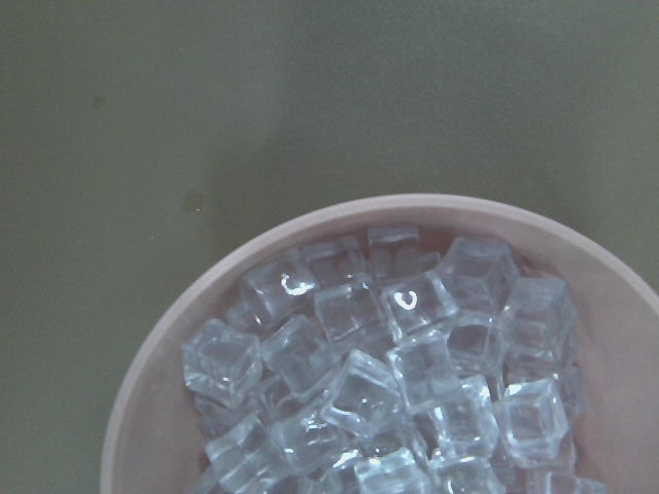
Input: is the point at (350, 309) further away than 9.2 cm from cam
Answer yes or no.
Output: Yes.
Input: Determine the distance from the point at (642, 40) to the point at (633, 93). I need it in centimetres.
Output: 2.5
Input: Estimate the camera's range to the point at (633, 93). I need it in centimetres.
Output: 23.1
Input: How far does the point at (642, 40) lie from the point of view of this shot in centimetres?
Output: 22.8
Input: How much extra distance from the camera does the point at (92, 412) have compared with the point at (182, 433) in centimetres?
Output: 6.1
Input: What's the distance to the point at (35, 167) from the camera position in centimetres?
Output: 23.4
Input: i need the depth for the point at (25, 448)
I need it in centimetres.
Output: 25.4
